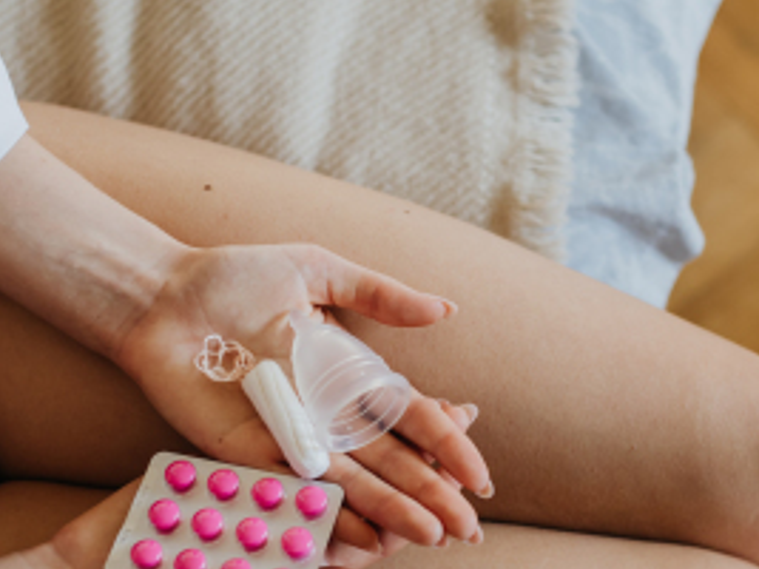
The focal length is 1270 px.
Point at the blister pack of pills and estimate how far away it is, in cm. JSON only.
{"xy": [225, 533], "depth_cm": 59.4}
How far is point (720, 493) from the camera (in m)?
0.66
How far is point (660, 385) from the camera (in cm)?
64.1
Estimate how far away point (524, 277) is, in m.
0.65
